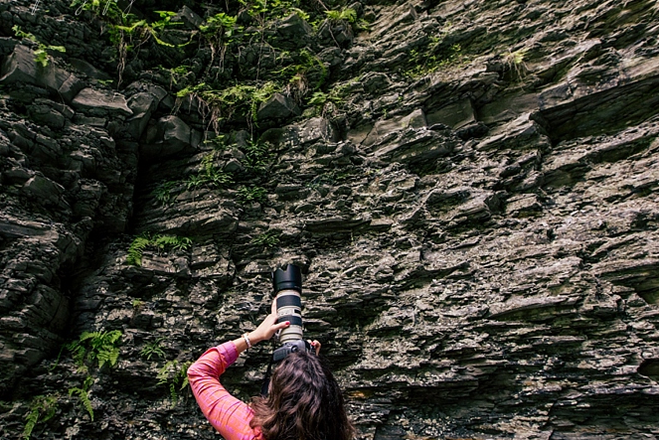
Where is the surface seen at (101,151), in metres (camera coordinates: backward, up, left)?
(-5.13, 0.96, 3.19)

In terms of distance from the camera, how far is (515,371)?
4093 millimetres

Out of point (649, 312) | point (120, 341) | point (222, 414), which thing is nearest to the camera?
point (222, 414)

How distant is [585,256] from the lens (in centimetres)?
429

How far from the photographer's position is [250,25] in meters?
6.28

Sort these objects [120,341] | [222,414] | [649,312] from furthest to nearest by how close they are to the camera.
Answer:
[120,341]
[649,312]
[222,414]

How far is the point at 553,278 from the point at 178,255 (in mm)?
4345

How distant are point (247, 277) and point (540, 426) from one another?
334 cm

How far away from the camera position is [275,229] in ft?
17.6

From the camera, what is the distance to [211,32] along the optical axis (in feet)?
20.1

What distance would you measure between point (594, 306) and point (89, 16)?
7.04 metres

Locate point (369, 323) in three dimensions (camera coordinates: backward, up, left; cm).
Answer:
(-473, -116, -40)

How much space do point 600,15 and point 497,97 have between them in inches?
53.4

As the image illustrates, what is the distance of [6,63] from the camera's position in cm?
450

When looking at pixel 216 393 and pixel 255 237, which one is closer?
pixel 216 393

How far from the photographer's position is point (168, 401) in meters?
4.55

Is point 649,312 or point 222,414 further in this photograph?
point 649,312

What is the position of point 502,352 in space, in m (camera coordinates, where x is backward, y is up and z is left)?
(-4.15, -1.24, -1.60)

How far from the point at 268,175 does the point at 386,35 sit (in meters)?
2.84

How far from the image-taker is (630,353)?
3864 millimetres

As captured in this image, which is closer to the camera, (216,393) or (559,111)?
(216,393)

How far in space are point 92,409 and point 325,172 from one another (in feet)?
13.3

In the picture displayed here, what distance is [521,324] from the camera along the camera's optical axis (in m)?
4.18
